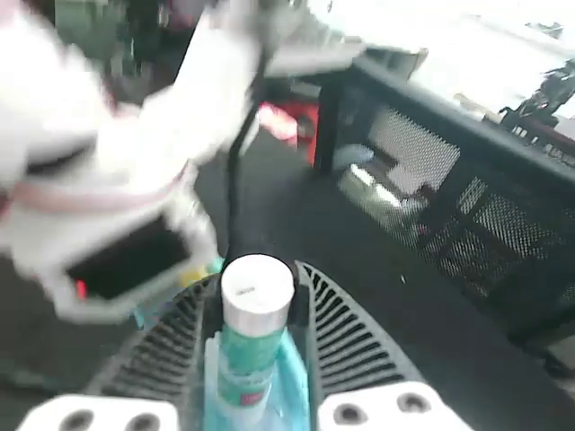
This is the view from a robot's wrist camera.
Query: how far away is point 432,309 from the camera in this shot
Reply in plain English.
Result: Looks like 45.8cm.
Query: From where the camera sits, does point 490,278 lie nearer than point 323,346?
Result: no
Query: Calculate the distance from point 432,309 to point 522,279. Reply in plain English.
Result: About 12.7cm.
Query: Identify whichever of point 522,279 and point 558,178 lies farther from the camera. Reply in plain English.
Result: It's point 522,279.
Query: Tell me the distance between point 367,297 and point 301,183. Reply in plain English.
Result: Roughly 19.0cm.
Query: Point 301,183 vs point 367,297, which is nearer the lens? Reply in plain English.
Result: That's point 367,297.
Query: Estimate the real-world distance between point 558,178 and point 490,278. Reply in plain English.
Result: Roughly 15.7cm in a straight line.
